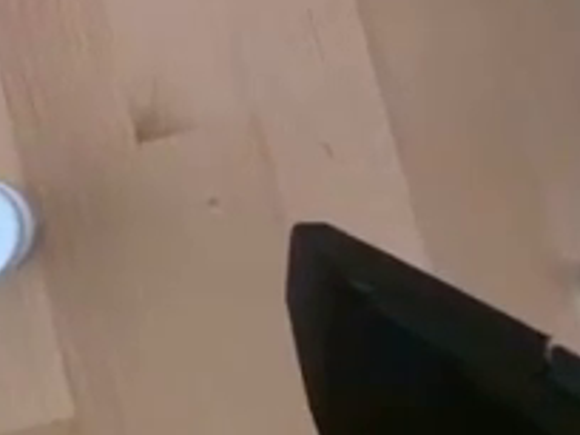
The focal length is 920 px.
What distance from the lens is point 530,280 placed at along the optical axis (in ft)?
1.225

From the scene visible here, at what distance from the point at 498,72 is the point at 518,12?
2.4 cm

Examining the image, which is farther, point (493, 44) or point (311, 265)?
point (493, 44)

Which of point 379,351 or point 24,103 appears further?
point 24,103

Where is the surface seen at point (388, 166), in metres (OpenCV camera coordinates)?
(0.035, -0.020, 0.367)

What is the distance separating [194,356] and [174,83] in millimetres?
103

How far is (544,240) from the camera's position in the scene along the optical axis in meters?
0.375

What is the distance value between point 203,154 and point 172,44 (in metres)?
0.045

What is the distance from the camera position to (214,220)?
0.357 m

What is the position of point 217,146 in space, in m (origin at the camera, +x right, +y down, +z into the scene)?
(-0.028, -0.027, 0.357)

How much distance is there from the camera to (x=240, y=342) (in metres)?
0.357

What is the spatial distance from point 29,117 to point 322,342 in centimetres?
27.0

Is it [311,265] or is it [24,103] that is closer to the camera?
[311,265]

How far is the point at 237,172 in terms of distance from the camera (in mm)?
358

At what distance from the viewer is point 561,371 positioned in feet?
0.262

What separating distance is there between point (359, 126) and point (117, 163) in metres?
0.093

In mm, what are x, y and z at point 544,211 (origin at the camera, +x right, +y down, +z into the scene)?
(90, -4, 375)

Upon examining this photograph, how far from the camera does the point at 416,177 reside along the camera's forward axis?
36.8 cm

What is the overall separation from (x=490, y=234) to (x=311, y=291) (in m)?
0.276

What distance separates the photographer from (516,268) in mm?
373

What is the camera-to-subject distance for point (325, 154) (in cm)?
36.3
